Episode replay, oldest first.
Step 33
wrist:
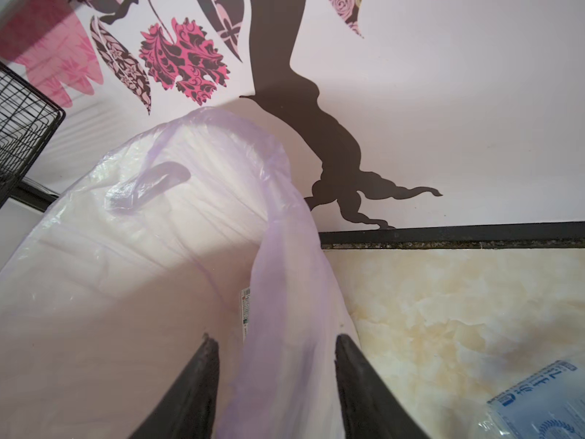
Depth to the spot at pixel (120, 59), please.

228 millimeters

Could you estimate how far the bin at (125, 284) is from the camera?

242 millimeters

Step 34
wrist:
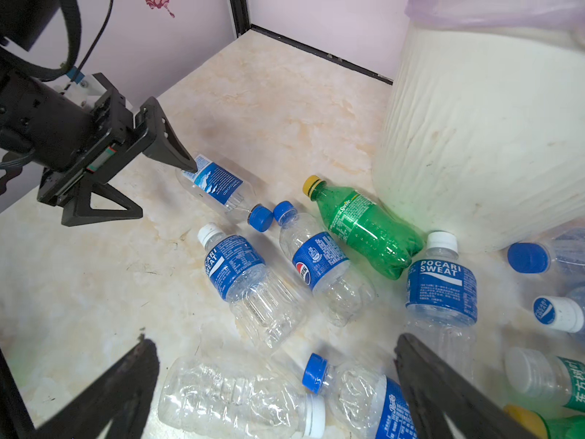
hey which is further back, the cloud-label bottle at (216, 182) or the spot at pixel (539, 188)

the cloud-label bottle at (216, 182)

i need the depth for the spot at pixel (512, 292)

317 millimeters

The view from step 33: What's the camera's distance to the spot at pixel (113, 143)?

338 millimeters

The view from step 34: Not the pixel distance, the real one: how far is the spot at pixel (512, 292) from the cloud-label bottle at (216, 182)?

389 millimeters

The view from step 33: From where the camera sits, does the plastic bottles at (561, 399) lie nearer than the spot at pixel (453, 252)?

yes

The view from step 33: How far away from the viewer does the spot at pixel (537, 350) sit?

282 millimeters

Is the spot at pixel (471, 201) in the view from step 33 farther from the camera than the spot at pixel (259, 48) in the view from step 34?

no

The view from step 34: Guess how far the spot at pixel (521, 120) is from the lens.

171 millimeters

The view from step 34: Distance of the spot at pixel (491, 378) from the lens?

279 millimeters

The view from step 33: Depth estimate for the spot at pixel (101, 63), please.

234 millimeters

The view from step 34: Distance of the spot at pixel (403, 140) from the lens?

269 millimeters

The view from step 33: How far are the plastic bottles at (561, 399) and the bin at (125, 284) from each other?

395 millimeters

